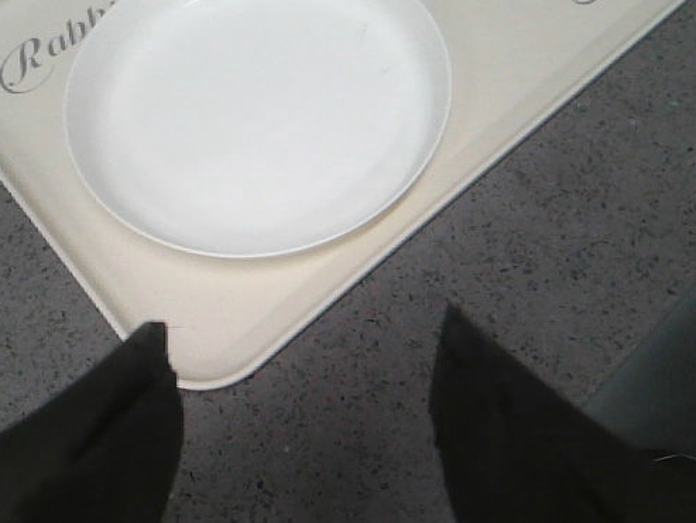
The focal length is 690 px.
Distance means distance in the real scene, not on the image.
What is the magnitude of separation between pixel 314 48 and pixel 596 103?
141mm

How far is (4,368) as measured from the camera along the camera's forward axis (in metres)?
0.291

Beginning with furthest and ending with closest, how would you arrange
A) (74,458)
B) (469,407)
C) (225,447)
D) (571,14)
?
(571,14)
(225,447)
(469,407)
(74,458)

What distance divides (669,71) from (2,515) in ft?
1.155

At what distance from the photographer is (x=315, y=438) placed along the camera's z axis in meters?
0.275

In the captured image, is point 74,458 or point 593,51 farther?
point 593,51

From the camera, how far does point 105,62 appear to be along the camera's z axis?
0.341 metres

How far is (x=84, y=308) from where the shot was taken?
0.300 metres

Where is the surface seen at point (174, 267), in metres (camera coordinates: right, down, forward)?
(-0.077, 0.003, 0.305)

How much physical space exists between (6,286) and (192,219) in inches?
3.45

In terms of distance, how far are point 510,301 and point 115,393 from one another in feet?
0.751

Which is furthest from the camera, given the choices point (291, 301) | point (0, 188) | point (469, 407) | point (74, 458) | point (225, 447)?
point (0, 188)

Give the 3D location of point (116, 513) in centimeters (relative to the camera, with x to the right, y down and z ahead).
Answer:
(-2.9, 3.1, 8.7)

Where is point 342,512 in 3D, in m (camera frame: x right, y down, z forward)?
(-0.002, 0.092, 0.264)

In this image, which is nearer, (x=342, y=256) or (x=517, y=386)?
(x=517, y=386)

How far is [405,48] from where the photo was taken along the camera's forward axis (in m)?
0.341

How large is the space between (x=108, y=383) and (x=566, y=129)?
0.284 m

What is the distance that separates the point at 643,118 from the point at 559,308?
10.6cm

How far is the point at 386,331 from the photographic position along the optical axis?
0.292m

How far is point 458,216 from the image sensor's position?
31.2 cm

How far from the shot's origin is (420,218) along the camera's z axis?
0.305 metres

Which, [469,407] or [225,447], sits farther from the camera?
[225,447]

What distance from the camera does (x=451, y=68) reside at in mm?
323
